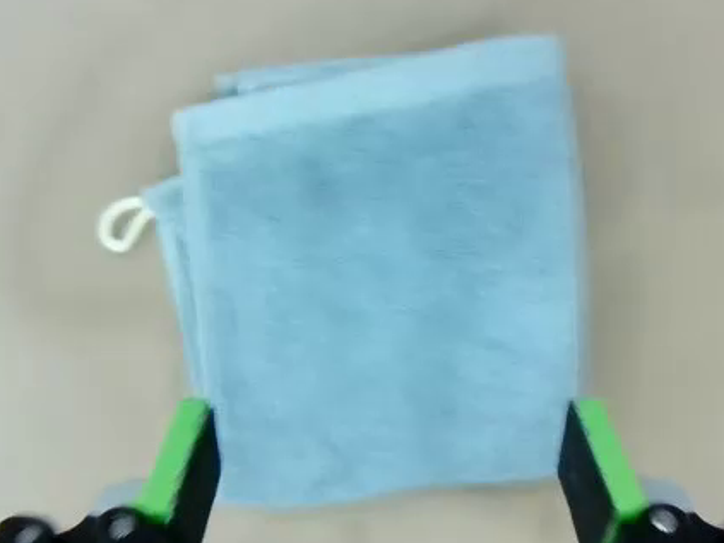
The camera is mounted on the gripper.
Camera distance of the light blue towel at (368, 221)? 10.4 in.
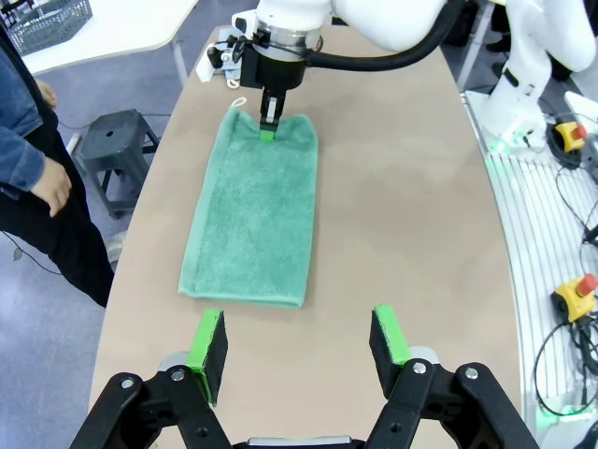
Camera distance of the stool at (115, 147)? 47.5 in.
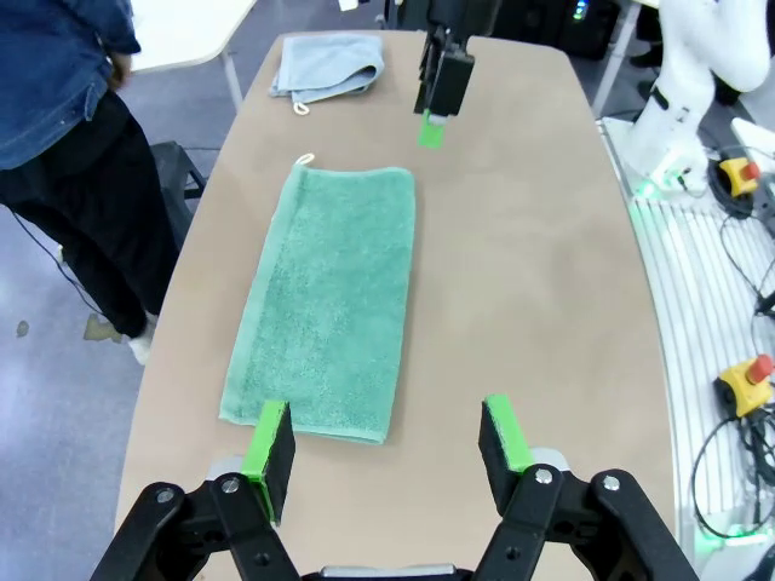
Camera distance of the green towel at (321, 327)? 18.4 in.
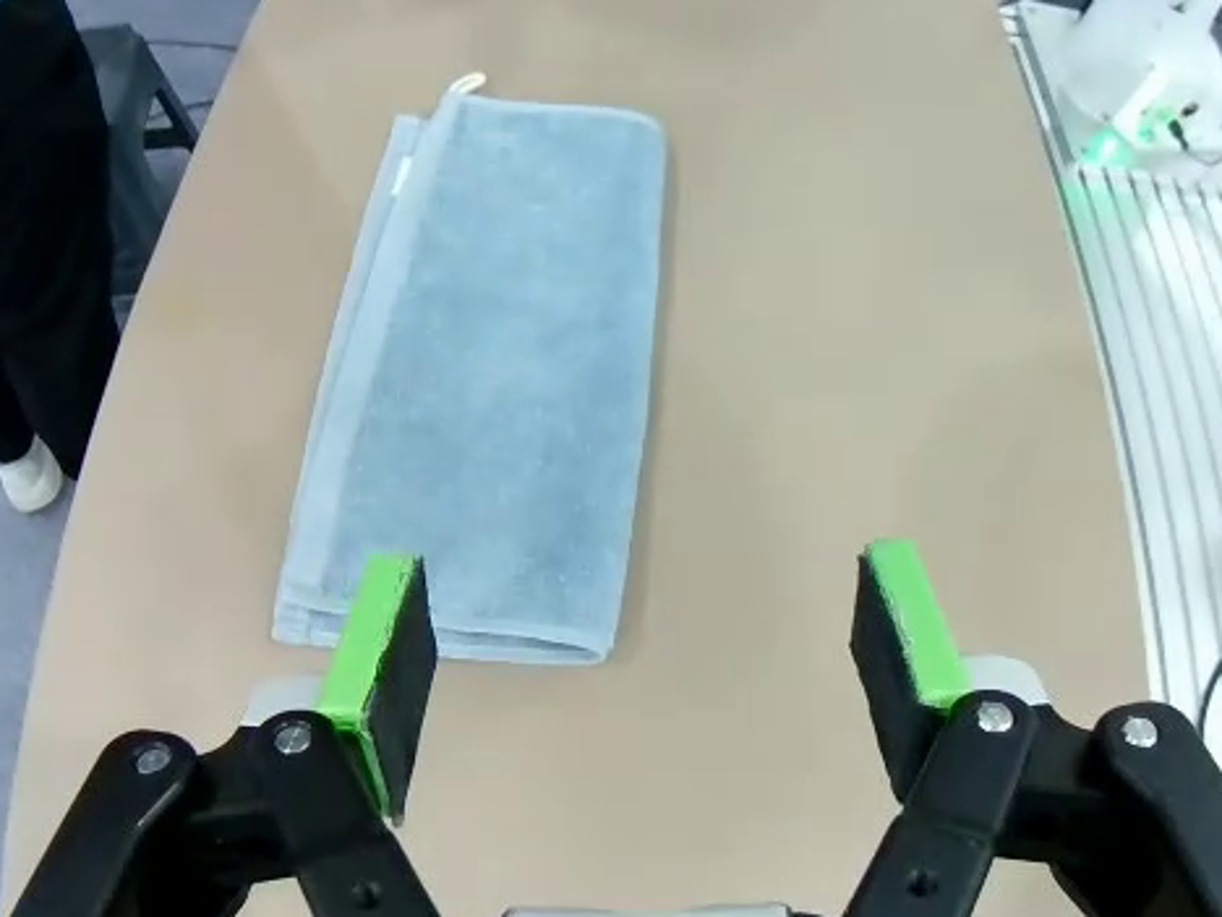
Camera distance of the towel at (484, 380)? 20.1 in.
